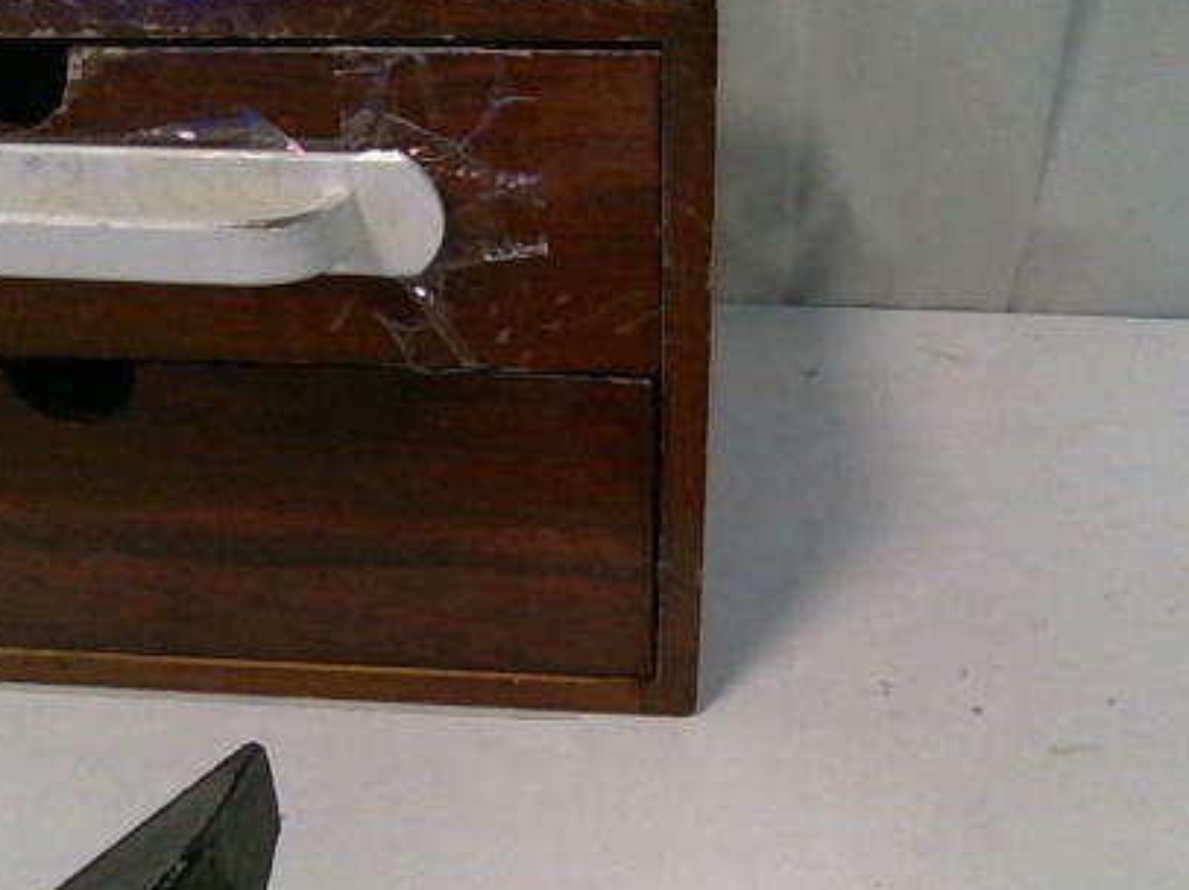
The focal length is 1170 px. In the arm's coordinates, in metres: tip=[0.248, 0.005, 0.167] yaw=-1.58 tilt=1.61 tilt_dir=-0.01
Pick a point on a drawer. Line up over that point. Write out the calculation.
Drawer: pixel (546, 238)
Where the gripper would land: below the picture
Offset right in the picture ≈ -0.032 m
Offset up in the picture ≈ 0.205 m
Picture right, in the arm's axes = (cos(yaw), sin(yaw)) = (cos(-1.58), sin(-1.58)) = (-0.009, -1.000)
Picture up, in the arm's axes = (-sin(yaw), cos(yaw)) = (1.000, -0.009)
Move = offset right × picture right + offset up × picture up = -0.032 × (-0.009, -1.000) + 0.205 × (1.000, -0.009) = (0.205, 0.030) m
Target = tip + move = (0.248, 0.005) + (0.205, 0.030) = (0.453, 0.035) m
Length of the move = √(0.205² + 0.030²) = 0.207 m
Lined up to begin with (within 0.02 m)? 0.207 ≥ 0.02, so no
